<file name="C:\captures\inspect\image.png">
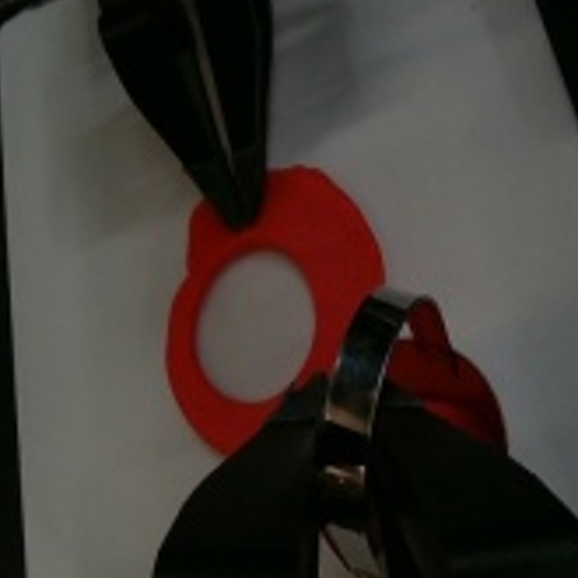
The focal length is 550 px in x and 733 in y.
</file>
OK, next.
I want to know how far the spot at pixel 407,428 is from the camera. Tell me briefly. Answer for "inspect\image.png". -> 103mm from the camera.
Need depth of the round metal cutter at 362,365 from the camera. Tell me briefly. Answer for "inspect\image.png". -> About 103mm from the camera.
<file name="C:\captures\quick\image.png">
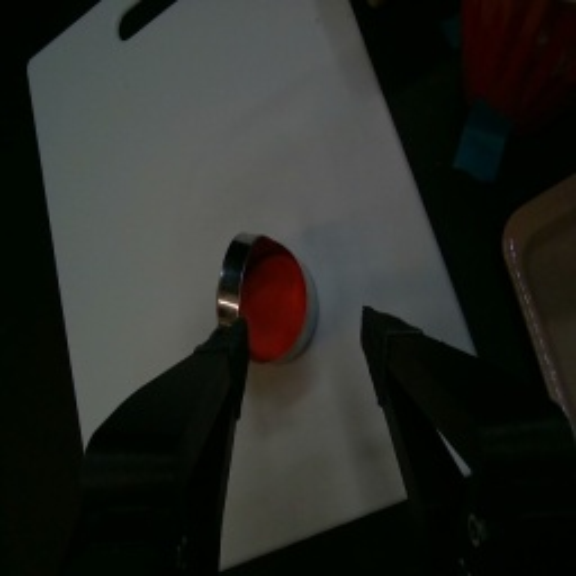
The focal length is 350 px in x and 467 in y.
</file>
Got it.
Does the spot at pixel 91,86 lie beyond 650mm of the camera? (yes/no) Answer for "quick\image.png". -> no
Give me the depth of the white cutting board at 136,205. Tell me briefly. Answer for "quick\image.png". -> About 242mm from the camera.
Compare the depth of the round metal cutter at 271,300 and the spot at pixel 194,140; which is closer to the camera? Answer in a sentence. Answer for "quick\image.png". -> It's the round metal cutter at 271,300.
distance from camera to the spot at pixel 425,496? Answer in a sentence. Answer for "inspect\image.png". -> That's 82mm.
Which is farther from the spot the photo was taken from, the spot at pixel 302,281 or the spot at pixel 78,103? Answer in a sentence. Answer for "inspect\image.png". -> It's the spot at pixel 78,103.
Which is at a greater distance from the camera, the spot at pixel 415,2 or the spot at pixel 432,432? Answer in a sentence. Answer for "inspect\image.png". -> I think the spot at pixel 415,2.
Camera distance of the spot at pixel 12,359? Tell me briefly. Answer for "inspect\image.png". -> 243mm or so.
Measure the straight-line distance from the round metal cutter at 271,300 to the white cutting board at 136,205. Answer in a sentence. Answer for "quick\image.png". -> The distance is about 127mm.
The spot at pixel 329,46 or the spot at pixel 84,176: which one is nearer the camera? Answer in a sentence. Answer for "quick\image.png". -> The spot at pixel 329,46 is in front.
